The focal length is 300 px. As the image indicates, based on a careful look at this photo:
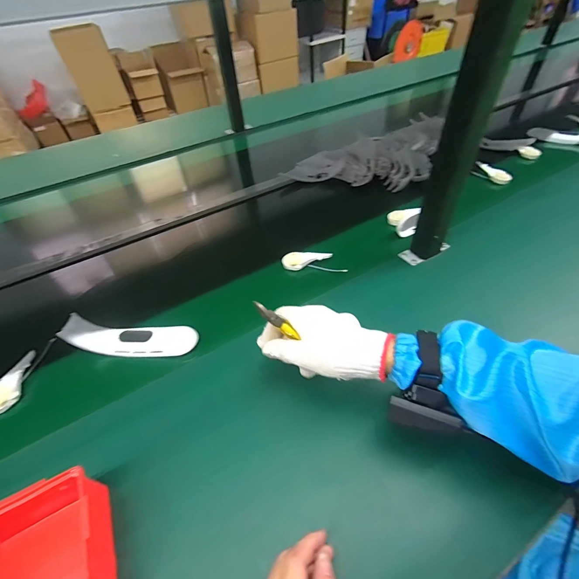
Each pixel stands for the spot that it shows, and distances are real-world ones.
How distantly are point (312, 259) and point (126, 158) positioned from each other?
224.7 cm

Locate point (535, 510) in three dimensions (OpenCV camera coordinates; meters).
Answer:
(0.271, 0.244, 0.334)

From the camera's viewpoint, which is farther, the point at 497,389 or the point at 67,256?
the point at 67,256

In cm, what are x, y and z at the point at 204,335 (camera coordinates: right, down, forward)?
(-20.7, 11.2, 73.7)

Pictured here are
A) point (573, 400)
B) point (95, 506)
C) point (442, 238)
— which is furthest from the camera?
point (442, 238)

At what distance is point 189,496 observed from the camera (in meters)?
0.45

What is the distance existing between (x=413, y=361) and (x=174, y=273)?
33.26 inches

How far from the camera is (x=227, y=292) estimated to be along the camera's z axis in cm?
76.7

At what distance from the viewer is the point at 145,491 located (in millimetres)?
439

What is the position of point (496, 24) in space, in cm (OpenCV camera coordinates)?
(23.9, -30.6, 34.9)

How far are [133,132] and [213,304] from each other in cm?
206.7

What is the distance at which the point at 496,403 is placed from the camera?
0.28 meters

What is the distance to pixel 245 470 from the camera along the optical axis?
48.3 cm

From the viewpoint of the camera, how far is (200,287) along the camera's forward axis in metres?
1.04

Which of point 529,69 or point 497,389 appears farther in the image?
point 529,69

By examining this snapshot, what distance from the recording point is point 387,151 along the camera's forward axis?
826 millimetres

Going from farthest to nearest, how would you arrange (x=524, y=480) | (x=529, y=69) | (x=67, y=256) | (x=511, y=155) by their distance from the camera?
(x=529, y=69), (x=511, y=155), (x=67, y=256), (x=524, y=480)

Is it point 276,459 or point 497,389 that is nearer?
point 497,389

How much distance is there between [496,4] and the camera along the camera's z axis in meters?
0.34

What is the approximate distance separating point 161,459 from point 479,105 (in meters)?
0.67

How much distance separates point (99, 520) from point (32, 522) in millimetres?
111

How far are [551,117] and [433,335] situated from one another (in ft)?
4.32

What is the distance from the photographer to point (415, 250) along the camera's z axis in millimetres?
601
